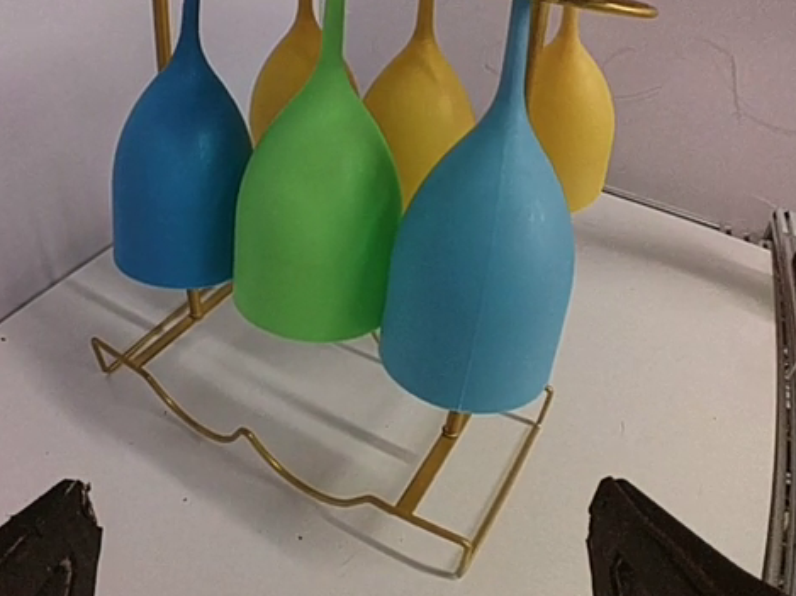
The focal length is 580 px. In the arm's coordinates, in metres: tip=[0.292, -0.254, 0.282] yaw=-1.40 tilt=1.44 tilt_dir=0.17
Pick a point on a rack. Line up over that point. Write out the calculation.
Rack: at (431, 469)
Spot straight below the gripper: below the picture
Error right in the picture ~ 0.061 m
Error up in the picture ~ 0.180 m
Picture right, in the arm's axes = (cos(yaw), sin(yaw)) = (cos(-1.40), sin(-1.40)) = (0.170, -0.985)
Picture up, in the arm's axes = (-sin(yaw), cos(yaw)) = (0.985, 0.170)
Move = error right * picture right + error up * picture up = 0.061 * (0.170, -0.985) + 0.180 * (0.985, 0.170) = (0.188, -0.029) m
New position = tip + move = (0.292, -0.254) + (0.188, -0.029) = (0.480, -0.283) m
Distance to move = sqrt(0.188**2 + (-0.029)**2) = 0.190 m
Lined up before moving (within 0.02 m)? 0.190 >= 0.02, so no
